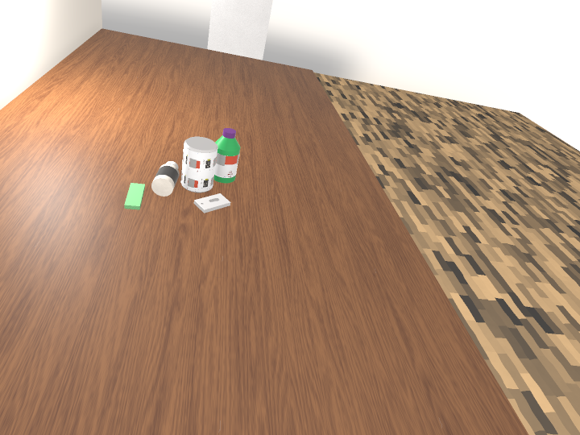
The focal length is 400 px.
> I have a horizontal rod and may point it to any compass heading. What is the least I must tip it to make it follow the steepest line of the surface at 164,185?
90 deg.
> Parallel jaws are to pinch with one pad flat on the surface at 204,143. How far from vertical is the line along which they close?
0 deg.
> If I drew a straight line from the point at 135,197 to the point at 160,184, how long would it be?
5.8 centimeters.
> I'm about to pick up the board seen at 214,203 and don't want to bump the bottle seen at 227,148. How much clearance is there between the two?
6.2 centimeters.
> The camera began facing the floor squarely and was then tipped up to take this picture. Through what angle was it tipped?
56 deg.
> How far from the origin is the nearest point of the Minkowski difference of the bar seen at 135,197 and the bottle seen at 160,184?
1.8 centimeters.
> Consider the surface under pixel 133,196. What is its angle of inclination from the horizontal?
0 deg.
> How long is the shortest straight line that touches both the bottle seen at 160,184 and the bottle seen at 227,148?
8.0 centimeters.
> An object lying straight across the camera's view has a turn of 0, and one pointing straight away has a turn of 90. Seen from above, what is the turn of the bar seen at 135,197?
80 deg.
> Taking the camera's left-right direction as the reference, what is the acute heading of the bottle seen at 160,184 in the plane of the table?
88 deg.
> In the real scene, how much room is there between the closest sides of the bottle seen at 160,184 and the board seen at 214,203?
5.0 centimeters.
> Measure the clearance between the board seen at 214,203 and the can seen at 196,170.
2.5 centimeters.
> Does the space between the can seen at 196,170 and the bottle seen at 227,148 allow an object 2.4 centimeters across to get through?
No.
